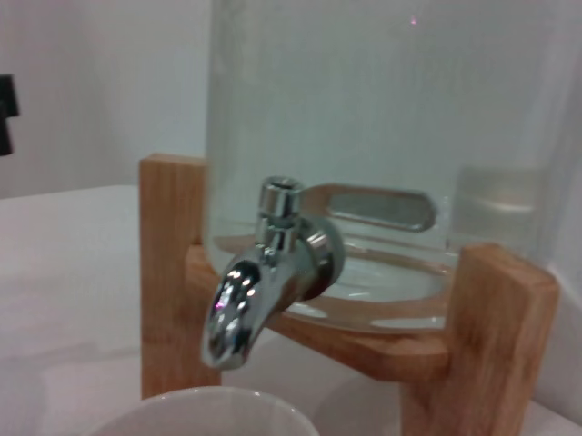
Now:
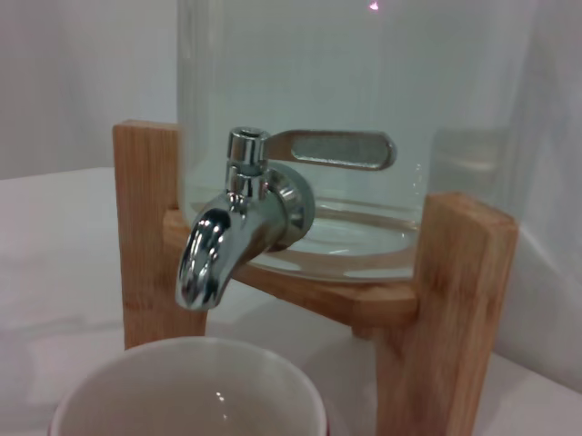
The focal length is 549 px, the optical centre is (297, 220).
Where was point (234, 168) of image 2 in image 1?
[265, 220]
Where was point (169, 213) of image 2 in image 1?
[192, 249]
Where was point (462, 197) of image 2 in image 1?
[499, 251]
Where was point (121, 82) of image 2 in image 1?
[142, 101]
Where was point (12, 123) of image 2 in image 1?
[32, 136]
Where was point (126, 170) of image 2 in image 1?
[150, 204]
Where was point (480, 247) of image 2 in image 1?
[520, 308]
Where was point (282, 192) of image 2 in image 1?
[311, 239]
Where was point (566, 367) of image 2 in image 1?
out of view
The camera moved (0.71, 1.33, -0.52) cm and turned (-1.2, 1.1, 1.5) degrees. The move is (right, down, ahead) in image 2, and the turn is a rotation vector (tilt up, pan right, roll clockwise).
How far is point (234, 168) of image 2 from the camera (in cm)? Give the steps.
Match in image 1: (265, 220)
Lens distortion: small
Without the rotation = (265, 220) rotated by (1.2, -1.1, -1.5) degrees = (254, 209)
Parallax in y = 209 - 168 = 41 px
Pixels from centre = 209 - 220 = -11 px
Depth = (focal length * move down - pixels from centre * move ahead) / parallax = (549 * 1.33 - (-11) * (-0.52)) / 41 = (730.17 - 5.72) / 41 = 724.45 / 41 = 17.7 cm
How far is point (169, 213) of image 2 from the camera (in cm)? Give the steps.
Match in image 1: (192, 249)
Lens distortion: small
Without the rotation = (192, 249) rotated by (1.2, -1.1, -1.5) degrees = (182, 240)
Parallax in y = 240 - 213 = 27 px
Pixels from centre = 240 - 220 = 20 px
Depth = (focal length * move down - pixels from centre * move ahead) / parallax = (549 * 1.33 - 20 * (-0.52)) / 27 = (730.17 - (-10.4)) / 27 = 740.57 / 27 = 27.4 cm
